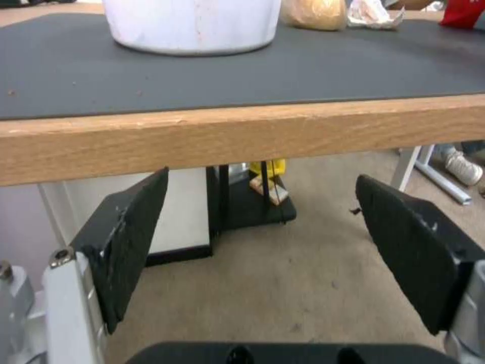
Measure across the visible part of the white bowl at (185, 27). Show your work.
Physical size ≈ 16.7 cm
Endpoints: (109, 27), (276, 27)
Size in the image = 276 − 109 = 167 px
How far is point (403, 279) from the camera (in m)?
0.092
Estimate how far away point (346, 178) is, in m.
1.551
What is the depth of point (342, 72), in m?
0.207
